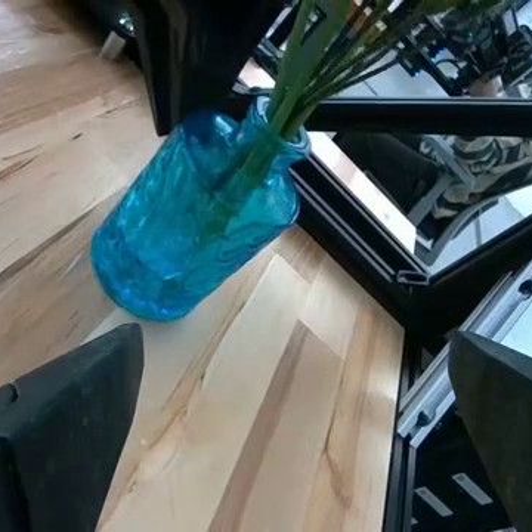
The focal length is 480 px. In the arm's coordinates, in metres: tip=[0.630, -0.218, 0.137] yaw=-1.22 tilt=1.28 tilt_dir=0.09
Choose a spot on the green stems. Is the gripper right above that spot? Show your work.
Green stems: at (324, 53)
Spot straight below the gripper: (76, 506)
Error right in the image ≈ -0.015 m, after correcting for the viewing angle (in raw pixels, the point is right of the landing spot)
Error up in the image ≈ 0.096 m
Image right, in the arm's axes = (cos(yaw), sin(yaw)) = (cos(-1.22), sin(-1.22)) = (0.344, -0.939)
Image up, in the arm's axes = (-sin(yaw), cos(yaw)) = (0.939, 0.344)
Move = error right × image right + error up × image up = -0.015 × (0.344, -0.939) + 0.096 × (0.939, 0.344) = (0.085, 0.047) m
New position = tip + move = (0.630, -0.218) + (0.085, 0.047) = (0.715, -0.171) m
Distance to move = √(0.085² + 0.047²) = 0.097 m
Lined up (within 0.02 m)? 0.097 ≥ 0.02, so no
